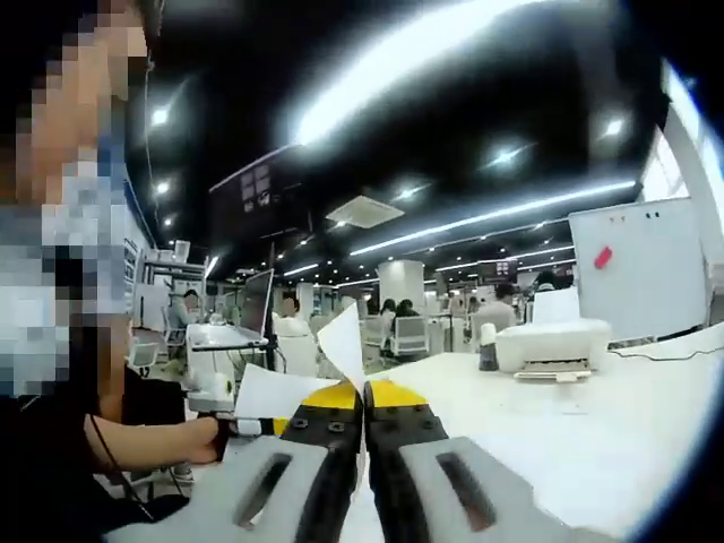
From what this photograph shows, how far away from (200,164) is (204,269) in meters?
2.404

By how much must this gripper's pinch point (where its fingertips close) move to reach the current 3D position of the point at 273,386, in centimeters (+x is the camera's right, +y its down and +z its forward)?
(-17.0, 14.2, 24.1)

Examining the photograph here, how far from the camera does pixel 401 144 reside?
241.9 centimetres

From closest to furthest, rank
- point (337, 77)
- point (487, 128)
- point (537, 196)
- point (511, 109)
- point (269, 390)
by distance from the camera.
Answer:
point (269, 390) → point (337, 77) → point (511, 109) → point (487, 128) → point (537, 196)

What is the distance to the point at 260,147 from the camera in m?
2.246

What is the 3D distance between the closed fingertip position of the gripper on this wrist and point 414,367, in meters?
0.891

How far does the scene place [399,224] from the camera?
14.787ft

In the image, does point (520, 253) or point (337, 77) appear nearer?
point (337, 77)

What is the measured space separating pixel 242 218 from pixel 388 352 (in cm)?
311.8

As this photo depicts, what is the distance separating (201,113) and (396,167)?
2.426 meters

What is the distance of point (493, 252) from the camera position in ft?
17.033

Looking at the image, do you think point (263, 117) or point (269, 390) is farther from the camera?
point (263, 117)

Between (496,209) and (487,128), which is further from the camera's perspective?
(496,209)

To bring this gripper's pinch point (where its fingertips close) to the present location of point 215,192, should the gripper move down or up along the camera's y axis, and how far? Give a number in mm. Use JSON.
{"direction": "up", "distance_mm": 450}

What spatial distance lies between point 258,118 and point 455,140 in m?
2.165

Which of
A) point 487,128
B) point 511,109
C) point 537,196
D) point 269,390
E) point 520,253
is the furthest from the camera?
point 520,253

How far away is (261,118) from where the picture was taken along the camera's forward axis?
6.006ft

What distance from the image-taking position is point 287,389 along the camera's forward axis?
37.3 cm

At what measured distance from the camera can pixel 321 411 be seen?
0.078m

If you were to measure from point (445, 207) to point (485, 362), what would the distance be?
11.650ft

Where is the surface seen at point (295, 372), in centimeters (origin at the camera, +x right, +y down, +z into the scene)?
(-60.3, 88.1, 196.3)

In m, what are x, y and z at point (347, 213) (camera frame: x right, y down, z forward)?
(-0.227, -0.942, 3.548)

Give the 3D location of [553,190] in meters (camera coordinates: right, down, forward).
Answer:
(3.310, -1.464, 2.948)

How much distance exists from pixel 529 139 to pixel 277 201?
306.1 centimetres

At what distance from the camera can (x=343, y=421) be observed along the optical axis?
0.233ft

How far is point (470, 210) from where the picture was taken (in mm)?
3925

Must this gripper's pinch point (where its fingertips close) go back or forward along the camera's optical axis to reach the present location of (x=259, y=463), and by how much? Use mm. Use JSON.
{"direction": "back", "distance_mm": 84}
